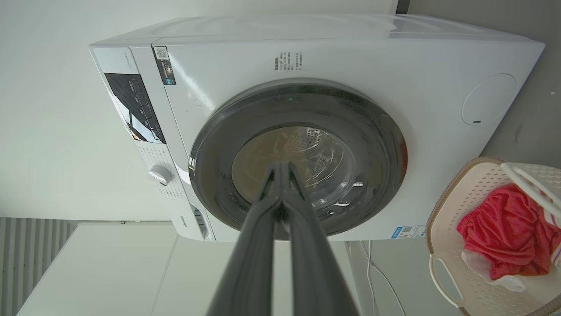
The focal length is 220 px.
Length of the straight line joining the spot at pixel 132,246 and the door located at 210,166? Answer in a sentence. The direct distance between the spot at pixel 132,246 and the door located at 210,166 works out to 1.4 m.
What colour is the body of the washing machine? The body of the washing machine is white.
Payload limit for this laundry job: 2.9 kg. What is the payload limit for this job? The payload limit for this job is 2.9 kg.
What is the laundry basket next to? The laundry basket is next to the washing machine.
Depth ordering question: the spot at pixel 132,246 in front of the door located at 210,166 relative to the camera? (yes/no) No.
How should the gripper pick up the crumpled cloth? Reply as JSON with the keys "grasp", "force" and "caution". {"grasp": "pinch a raised fold near the top of the pile", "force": "gentle but firm", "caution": "lift slowly so the fabric does not snag on the container"}
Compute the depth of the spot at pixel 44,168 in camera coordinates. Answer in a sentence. The distance between the lens and the spot at pixel 44,168 is 1.3 m.
